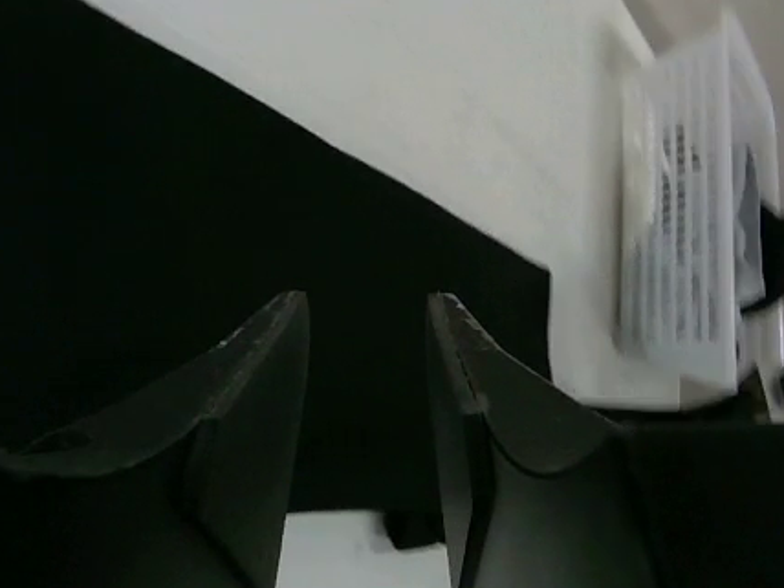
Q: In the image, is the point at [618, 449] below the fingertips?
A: Yes.
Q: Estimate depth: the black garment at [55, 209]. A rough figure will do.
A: 22 centimeters.
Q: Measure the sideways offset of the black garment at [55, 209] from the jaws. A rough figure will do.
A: Left: 10 centimeters.
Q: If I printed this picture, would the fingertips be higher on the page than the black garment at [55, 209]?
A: No.
